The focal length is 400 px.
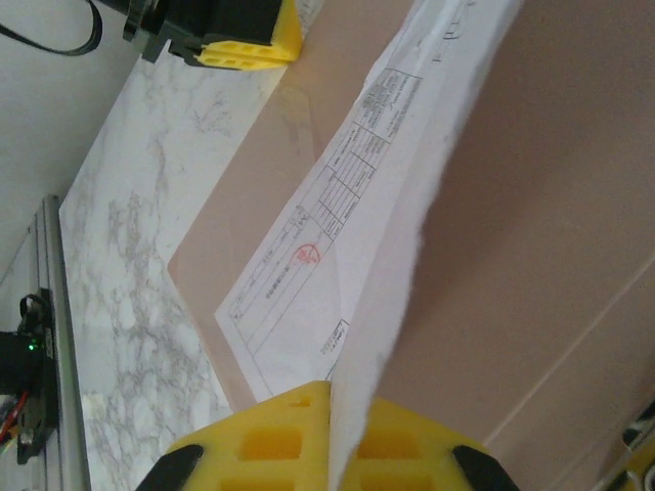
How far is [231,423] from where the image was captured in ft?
0.234

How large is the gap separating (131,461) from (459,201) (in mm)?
274

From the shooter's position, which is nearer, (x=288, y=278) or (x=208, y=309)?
(x=288, y=278)

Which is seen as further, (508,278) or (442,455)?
(508,278)

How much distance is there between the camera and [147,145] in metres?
0.408

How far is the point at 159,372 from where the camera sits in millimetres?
281

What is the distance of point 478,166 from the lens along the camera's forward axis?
0.161m

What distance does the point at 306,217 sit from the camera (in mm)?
220

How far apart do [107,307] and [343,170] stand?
11.12 inches

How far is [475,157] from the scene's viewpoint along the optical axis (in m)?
0.163

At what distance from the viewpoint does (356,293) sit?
0.603 feet

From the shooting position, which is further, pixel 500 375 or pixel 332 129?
pixel 332 129

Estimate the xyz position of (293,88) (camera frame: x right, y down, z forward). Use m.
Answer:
(-0.022, -0.105, 0.262)

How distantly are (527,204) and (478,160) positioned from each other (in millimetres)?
29

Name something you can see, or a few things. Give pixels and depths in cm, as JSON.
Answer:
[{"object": "file sheet", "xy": [338, 256], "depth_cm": 19.7}]

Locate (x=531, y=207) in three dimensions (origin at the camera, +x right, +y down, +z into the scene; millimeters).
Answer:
(72, -15, 142)

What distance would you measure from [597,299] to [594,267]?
10 mm

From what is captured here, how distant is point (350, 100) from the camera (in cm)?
22.2
